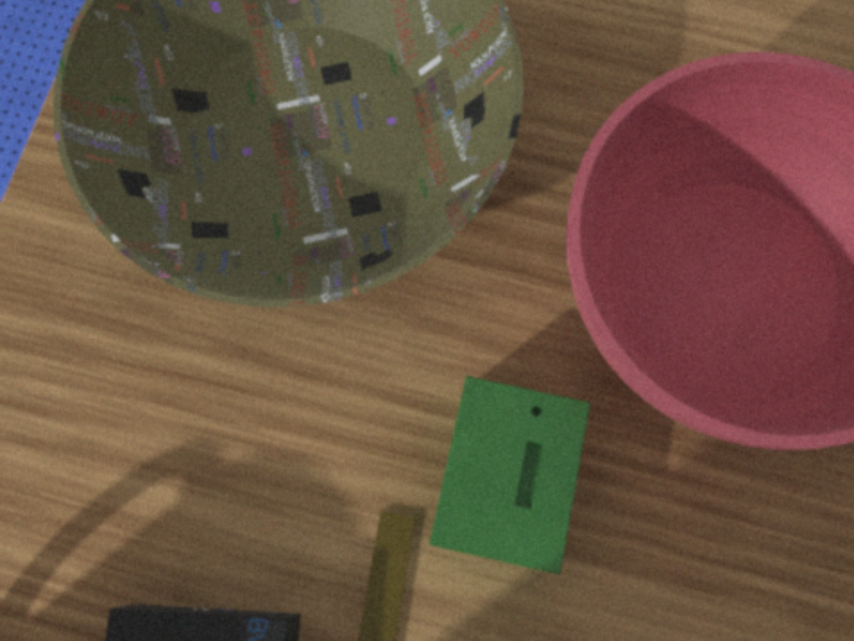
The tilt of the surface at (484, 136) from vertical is 39°.
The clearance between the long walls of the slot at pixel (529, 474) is 7 mm.
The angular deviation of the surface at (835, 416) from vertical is 21°.
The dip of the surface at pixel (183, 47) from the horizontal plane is 44°.
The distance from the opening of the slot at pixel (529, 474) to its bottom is 5 mm.
